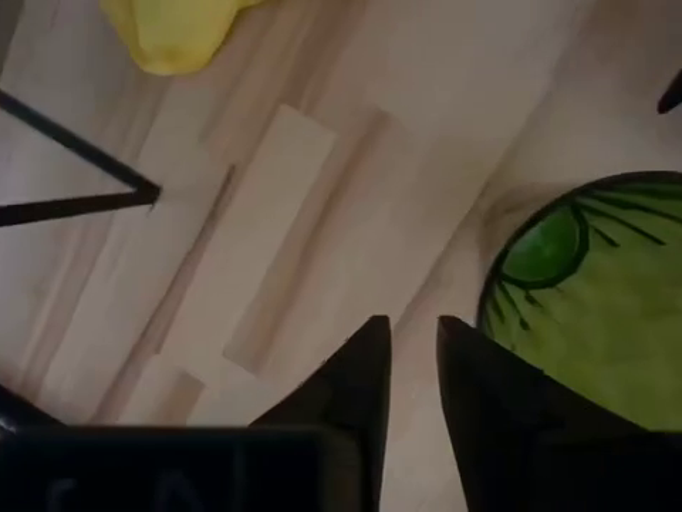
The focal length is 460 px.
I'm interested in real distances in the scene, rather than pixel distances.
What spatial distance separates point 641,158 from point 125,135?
0.334 m

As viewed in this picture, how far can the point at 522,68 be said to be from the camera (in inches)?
10.62

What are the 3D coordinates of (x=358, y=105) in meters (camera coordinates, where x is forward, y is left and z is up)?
(0.290, -0.012, 0.094)

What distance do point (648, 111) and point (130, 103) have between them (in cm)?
32.9

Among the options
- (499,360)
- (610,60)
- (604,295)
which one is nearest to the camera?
(499,360)

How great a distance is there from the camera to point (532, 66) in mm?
269

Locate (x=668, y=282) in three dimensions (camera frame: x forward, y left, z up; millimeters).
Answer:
(281, -212, -17)

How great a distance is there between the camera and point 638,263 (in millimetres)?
282

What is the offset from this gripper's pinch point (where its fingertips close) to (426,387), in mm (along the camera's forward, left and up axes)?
(215, -44, -74)

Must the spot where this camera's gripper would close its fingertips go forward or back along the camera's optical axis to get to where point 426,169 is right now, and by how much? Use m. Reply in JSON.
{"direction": "forward", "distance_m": 0.183}

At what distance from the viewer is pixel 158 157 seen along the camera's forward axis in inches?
12.56

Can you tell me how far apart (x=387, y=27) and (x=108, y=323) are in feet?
0.935

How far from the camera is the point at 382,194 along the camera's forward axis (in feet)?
0.983

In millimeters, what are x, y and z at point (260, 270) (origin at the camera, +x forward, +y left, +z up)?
(325, 55, -10)

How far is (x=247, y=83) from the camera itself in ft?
0.980

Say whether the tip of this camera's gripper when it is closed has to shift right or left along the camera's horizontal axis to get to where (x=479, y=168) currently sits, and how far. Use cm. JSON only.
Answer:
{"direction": "right", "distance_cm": 7.0}

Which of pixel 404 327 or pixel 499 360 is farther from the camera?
pixel 404 327

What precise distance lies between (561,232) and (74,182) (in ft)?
1.091

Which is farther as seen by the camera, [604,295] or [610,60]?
[604,295]

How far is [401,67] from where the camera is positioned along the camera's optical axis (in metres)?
0.281

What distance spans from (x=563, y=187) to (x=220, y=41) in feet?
0.756

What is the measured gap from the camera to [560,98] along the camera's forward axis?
270mm

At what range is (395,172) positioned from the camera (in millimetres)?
295

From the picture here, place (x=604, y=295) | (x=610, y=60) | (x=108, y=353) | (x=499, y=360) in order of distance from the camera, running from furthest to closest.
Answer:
(x=108, y=353), (x=604, y=295), (x=610, y=60), (x=499, y=360)

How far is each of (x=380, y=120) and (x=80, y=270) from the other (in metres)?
0.242

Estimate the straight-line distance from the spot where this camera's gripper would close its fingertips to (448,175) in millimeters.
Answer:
202
